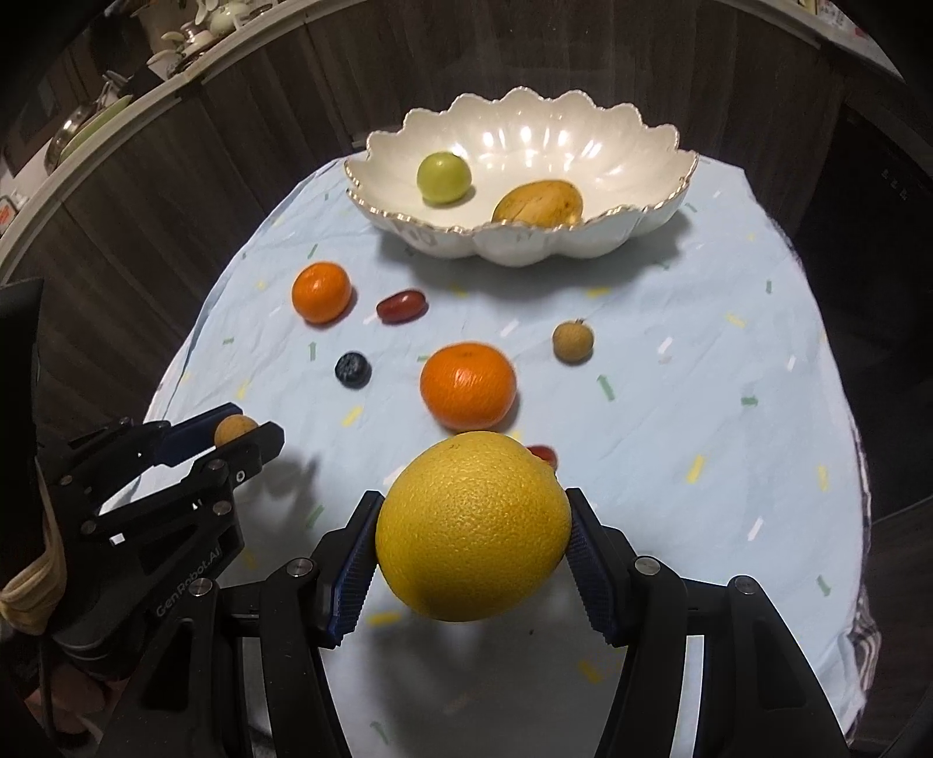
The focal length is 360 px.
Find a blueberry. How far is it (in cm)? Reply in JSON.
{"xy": [351, 369], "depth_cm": 20.4}
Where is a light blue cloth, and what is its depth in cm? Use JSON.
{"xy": [711, 441], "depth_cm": 16.0}
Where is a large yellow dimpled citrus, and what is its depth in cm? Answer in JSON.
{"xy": [474, 522], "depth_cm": 8.1}
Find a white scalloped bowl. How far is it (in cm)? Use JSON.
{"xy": [630, 172], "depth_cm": 25.5}
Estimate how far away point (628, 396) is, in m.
0.182
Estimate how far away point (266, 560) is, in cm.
16.6
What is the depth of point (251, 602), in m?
0.060
